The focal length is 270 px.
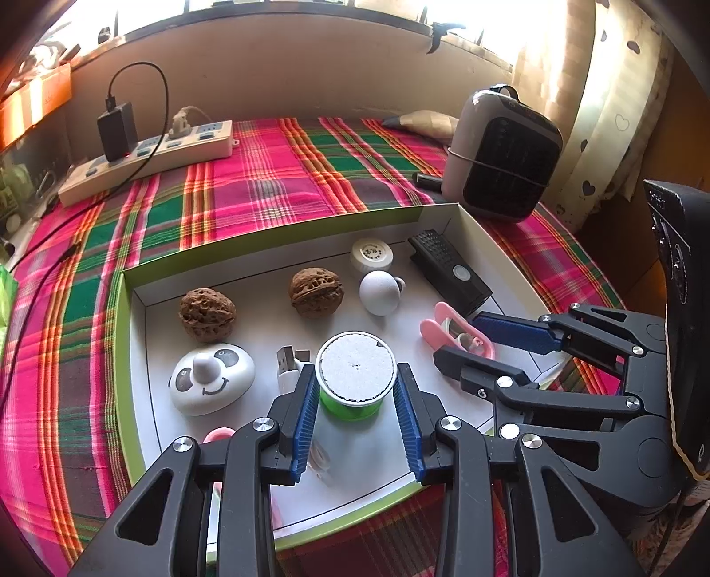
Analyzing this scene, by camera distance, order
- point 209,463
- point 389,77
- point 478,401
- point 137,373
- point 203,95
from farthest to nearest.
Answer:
point 389,77, point 203,95, point 478,401, point 137,373, point 209,463

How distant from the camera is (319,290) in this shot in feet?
0.461

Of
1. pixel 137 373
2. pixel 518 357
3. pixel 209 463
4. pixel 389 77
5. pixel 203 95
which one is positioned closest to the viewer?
pixel 209 463

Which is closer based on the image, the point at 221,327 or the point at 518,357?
the point at 221,327

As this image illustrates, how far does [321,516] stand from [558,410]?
111 mm

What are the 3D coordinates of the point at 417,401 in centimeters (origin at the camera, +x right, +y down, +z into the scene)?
(2.1, 3.4, 9.1)

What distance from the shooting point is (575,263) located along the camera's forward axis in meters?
0.272

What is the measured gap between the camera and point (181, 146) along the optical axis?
223 millimetres

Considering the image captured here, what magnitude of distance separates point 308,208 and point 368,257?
0.281 feet

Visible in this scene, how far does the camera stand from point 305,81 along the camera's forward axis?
0.353 metres

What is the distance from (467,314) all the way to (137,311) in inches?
8.07

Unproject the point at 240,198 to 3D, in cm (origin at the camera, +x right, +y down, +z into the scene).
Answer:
(-10.3, -9.3, 21.2)

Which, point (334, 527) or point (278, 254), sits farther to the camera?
point (278, 254)

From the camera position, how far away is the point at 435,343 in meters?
0.156

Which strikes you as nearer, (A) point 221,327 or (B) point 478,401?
(A) point 221,327

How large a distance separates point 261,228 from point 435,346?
15.0 centimetres

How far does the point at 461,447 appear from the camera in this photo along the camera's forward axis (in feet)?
0.219

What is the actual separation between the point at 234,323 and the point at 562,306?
27.7 centimetres

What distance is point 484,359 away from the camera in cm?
12.2

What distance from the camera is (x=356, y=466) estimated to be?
0.115 metres

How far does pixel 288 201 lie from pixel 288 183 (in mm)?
30

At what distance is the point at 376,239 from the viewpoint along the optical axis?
179 millimetres

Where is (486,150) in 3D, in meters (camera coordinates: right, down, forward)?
(0.114, -0.135, 0.196)
